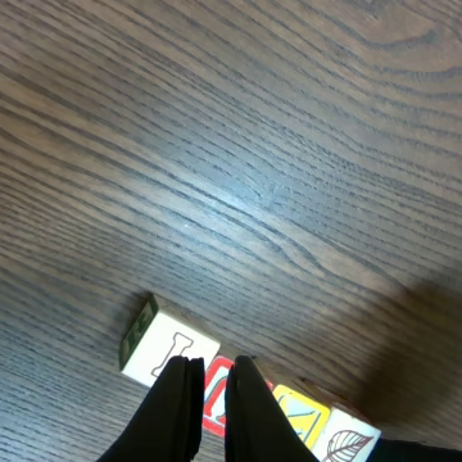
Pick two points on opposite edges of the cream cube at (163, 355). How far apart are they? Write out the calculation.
Physical size ≈ 3.1 cm
Opposite edges: (146, 384), (188, 316)
Apparent size = √((188 - 146)² + (384 - 316)²) = 80 px
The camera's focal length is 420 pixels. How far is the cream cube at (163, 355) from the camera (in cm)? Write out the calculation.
Distance from the camera = focal length × physical size / apparent size = 420 × 3.1 / 80 = 16.3 cm
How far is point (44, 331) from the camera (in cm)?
18.3
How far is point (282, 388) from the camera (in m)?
0.178
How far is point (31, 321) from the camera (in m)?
0.182
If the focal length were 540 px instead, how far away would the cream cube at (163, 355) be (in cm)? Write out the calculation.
Distance from the camera = focal length × physical size / apparent size = 540 × 3.1 / 80 = 20.9 cm
